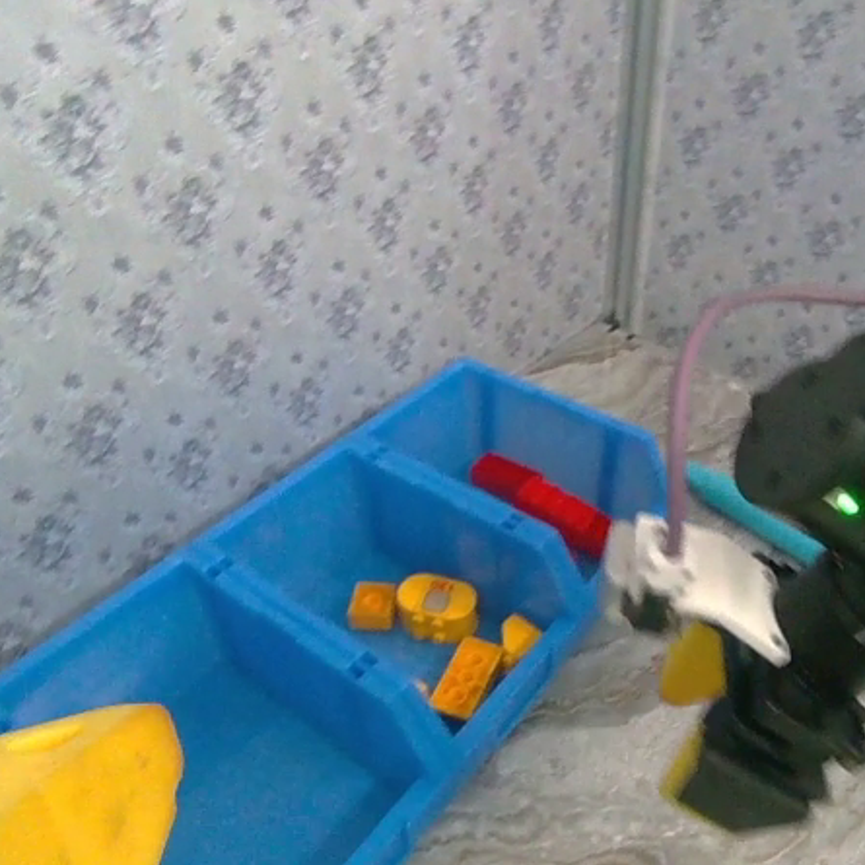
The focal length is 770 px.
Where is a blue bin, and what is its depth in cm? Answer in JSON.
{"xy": [321, 759], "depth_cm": 52.6}
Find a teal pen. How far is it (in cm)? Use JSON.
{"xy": [710, 484], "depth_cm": 72.6}
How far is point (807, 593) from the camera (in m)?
0.313
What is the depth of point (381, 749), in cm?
48.2
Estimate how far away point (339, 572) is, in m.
0.650
